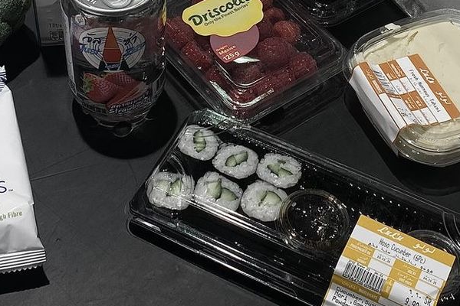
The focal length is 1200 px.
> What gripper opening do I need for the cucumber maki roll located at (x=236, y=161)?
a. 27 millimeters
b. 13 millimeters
a
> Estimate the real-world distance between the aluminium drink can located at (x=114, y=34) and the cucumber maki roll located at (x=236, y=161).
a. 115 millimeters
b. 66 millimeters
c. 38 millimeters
a
